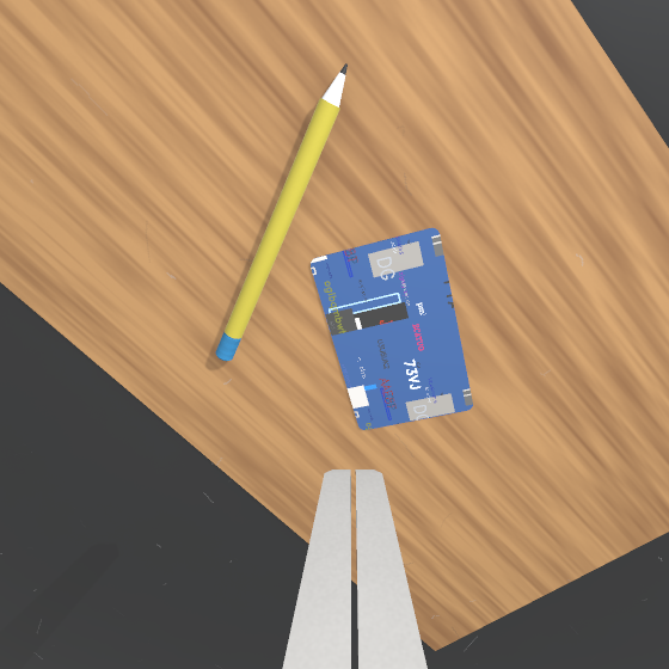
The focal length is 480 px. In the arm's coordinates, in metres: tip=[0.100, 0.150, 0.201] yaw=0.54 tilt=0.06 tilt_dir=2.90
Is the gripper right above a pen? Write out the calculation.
Pen: at (282, 215)
Where the gripper would land: (362, 307)
Error right in the picture ≈ -0.031 m
Error up in the picture ≈ 0.040 m
Picture right, in the arm's axes = (cos(yaw), sin(yaw)) = (cos(0.54), sin(0.54)) = (0.858, 0.514)
Picture up, in the arm's axes = (-sin(yaw), cos(yaw)) = (-0.514, 0.858)
Move = error right × picture right + error up × picture up = -0.031 × (0.858, 0.514) + 0.040 × (-0.514, 0.858) = (-0.047, 0.018) m
Target = tip + move = (0.100, 0.150) + (-0.047, 0.018) = (0.053, 0.168) m
Length of the move = √((-0.047)² + 0.018²) = 0.050 m
Lined up (within 0.02 m)? 0.050 ≥ 0.02, so no
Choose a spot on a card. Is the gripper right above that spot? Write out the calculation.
Card: at (394, 329)
Where the gripper would land: (362, 307)
Error right in the picture ≈ 0.014 m
Error up in the picture ≈ -0.010 m
Picture right, in the arm's axes = (cos(yaw), sin(yaw)) = (cos(0.54), sin(0.54)) = (0.858, 0.514)
Picture up, in the arm's axes = (-sin(yaw), cos(yaw)) = (-0.514, 0.858)
Move = error right × picture right + error up × picture up = 0.014 × (0.858, 0.514) + (-0.010) × (-0.514, 0.858) = (0.017, -0.001) m
Target = tip + move = (0.100, 0.150) + (0.017, -0.001) = (0.117, 0.149) m
Length of the move = √(0.017² + (-0.001)²) = 0.017 m
Lined up (within 0.02 m)? 0.017 < 0.02, so yes
